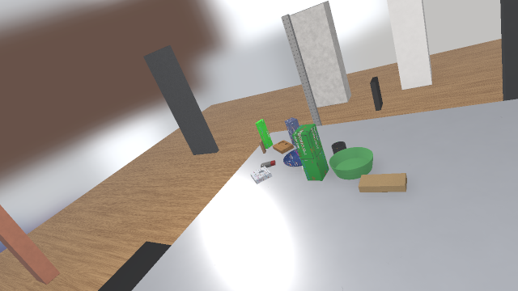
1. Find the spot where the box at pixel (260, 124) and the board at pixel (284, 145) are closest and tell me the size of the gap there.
3 centimeters.
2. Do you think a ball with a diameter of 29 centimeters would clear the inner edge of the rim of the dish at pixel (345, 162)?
Nope.
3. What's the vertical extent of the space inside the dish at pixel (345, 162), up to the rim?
4 centimeters.
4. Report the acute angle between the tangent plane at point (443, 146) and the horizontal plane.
0°.
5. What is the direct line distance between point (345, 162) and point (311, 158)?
14 centimeters.
